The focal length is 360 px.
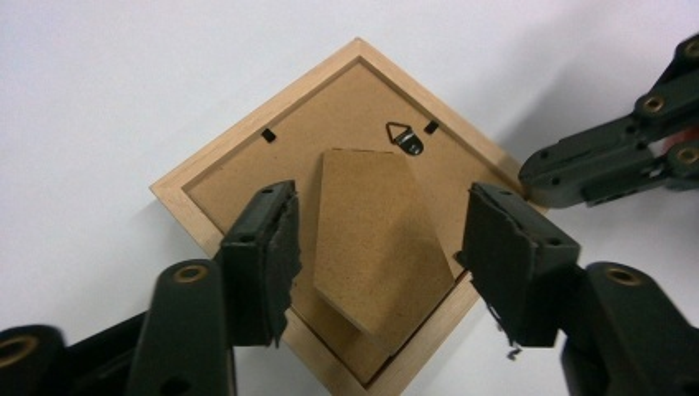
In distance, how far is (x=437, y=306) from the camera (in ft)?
0.433

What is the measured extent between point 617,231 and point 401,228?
13.2 centimetres

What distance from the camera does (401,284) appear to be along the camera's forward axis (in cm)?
11.3

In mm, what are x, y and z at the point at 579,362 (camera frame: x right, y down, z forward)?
(41, 30, 64)

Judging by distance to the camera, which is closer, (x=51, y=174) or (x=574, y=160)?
(x=574, y=160)

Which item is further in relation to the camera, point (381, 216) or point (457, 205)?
point (457, 205)

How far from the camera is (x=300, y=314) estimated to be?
5.10 inches

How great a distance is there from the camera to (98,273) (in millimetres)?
155

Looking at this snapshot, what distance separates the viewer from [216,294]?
0.208 feet

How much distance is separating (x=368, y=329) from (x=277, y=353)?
62mm

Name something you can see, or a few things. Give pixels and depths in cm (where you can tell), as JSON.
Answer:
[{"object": "hinged easel stand", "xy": [375, 240], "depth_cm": 12.0}, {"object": "small sawtooth hanger", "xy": [404, 137]}]

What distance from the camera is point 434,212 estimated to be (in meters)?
0.149

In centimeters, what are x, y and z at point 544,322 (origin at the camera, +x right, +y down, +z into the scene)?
(4.0, 2.5, 7.3)

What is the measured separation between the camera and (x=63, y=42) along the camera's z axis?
0.658ft

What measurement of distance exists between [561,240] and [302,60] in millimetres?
178

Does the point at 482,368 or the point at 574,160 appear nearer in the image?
the point at 574,160

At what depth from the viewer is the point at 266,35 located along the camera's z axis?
0.699 ft

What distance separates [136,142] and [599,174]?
0.203m
